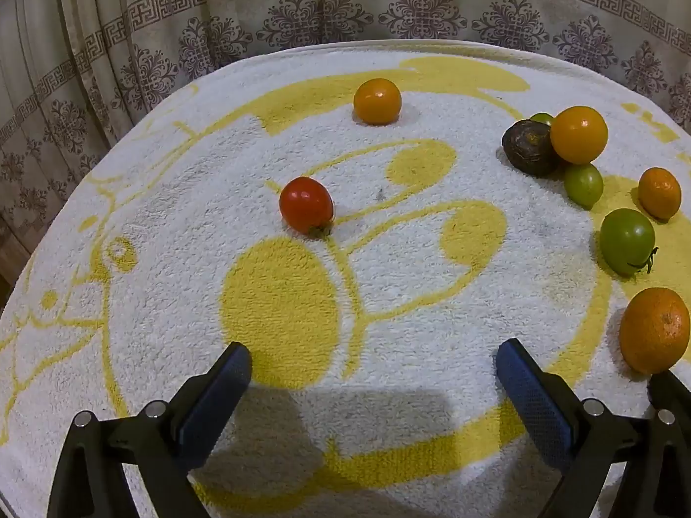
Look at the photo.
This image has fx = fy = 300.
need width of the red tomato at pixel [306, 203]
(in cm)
2.4 centimeters
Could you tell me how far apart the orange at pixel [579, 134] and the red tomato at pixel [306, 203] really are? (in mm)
157 millimeters
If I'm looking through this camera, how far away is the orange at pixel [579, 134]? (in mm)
134 millimeters
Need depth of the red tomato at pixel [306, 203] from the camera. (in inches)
5.3 inches
